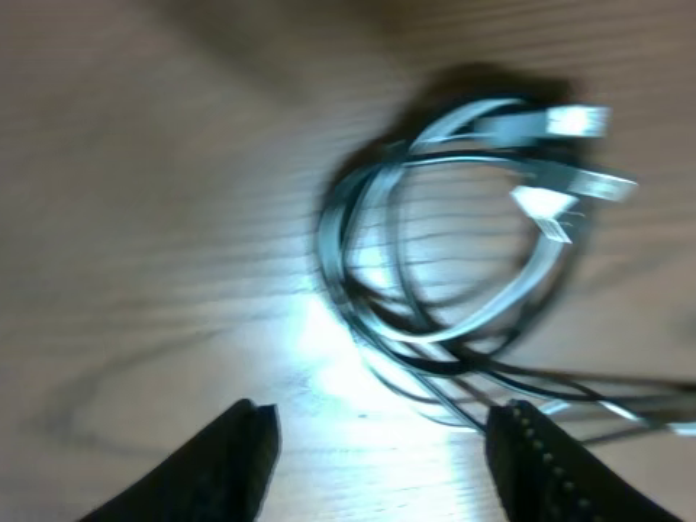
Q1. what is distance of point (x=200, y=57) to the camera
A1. 16.3 cm

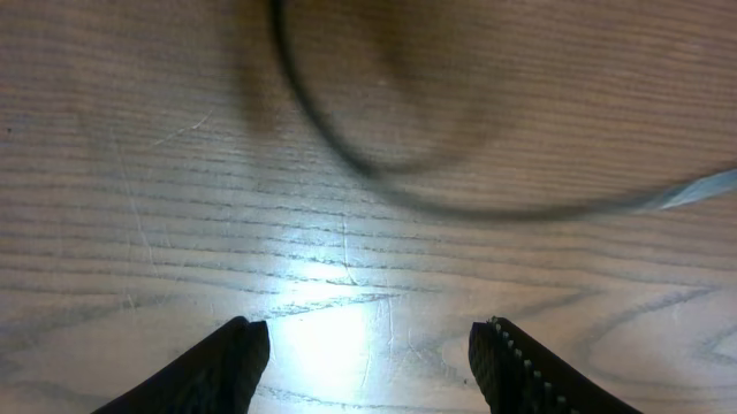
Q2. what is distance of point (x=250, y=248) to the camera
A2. 16.3 cm

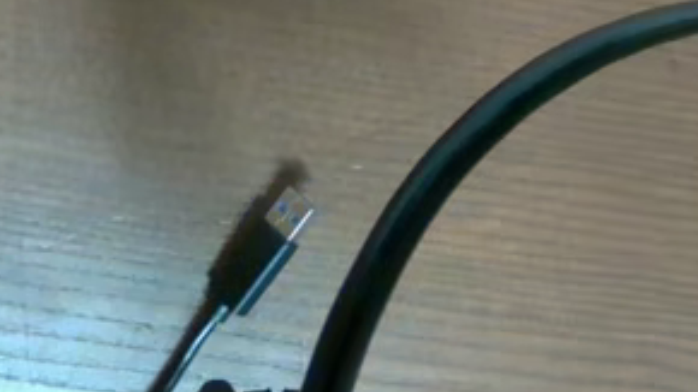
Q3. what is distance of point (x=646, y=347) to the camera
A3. 28.0 cm

